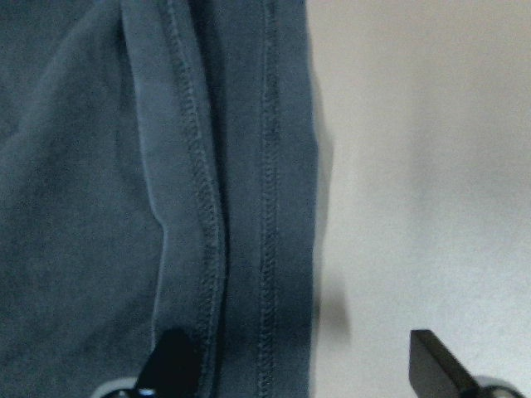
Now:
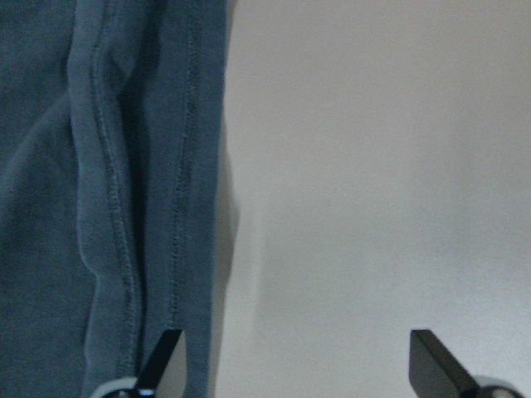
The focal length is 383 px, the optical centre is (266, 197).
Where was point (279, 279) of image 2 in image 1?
[388, 220]
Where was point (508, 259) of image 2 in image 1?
out of view
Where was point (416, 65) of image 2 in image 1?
out of view
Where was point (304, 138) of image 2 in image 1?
[406, 47]
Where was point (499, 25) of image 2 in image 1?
out of view
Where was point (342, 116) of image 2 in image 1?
[448, 20]
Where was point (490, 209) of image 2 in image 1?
out of view
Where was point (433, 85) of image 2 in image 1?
out of view
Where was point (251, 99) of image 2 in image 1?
[339, 0]
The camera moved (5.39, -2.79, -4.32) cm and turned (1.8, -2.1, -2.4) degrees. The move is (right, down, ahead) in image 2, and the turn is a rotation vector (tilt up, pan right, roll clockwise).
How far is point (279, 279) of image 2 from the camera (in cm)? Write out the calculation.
In image 1: (388, 220)
Lens distortion: small
Without the rotation = (388, 220) rotated by (-1.8, 2.1, 2.4) degrees = (403, 238)
Shift in x = 403 - 279 = 124 px
Pixels from centre = 403 - 266 = 137 px
Depth = (focal length * move right - pixels from centre * move ahead) / shift = (383 * 5.39 - 137 * (-4.32)) / 124 = (2064.37 - (-591.84)) / 124 = 2656.21 / 124 = 21.4 cm
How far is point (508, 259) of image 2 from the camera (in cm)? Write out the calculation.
In image 1: out of view, so can't triangulate
Depth ≈ 22.8 cm
